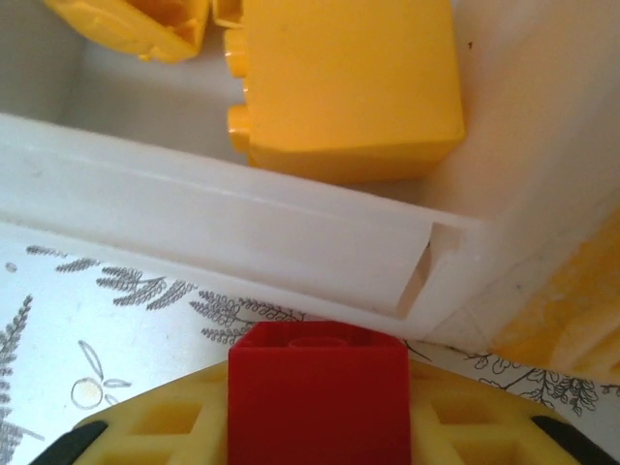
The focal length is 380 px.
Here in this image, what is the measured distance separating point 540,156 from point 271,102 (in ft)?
0.146

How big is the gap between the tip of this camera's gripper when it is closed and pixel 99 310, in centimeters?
6.1

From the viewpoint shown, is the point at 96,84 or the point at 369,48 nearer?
the point at 369,48

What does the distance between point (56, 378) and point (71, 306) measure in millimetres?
19

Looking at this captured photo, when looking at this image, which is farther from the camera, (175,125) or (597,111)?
(175,125)

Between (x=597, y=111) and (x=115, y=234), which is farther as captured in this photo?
(x=115, y=234)

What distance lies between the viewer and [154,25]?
0.270 ft

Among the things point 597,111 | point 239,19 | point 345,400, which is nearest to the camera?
point 597,111

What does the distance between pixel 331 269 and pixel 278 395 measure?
24 mm

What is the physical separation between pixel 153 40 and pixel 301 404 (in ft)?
0.278

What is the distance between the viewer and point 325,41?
0.221 feet

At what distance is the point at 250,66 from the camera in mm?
69

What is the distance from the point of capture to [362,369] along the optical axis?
6.4 centimetres

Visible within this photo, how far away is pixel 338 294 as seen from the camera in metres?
0.064

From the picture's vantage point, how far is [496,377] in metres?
0.094

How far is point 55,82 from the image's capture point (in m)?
0.098

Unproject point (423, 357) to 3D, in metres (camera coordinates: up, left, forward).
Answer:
(-0.032, -0.028, 0.096)

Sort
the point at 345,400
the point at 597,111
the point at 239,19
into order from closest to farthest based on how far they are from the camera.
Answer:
the point at 597,111
the point at 345,400
the point at 239,19

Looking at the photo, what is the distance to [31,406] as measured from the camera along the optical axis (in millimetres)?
100

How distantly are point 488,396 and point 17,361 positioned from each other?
0.384ft

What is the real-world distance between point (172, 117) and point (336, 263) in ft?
0.228

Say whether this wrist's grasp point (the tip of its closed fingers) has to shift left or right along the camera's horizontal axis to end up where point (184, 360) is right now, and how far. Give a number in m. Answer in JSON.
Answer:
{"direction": "left", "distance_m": 0.035}

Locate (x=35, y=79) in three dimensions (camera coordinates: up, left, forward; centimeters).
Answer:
(3.7, 6.8, 9.2)

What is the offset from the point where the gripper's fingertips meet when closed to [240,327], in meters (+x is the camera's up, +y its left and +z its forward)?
(0.011, 0.020, 0.006)

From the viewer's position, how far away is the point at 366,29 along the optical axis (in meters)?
0.067

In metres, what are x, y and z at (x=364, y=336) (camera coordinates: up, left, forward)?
(-0.021, -0.011, 0.077)
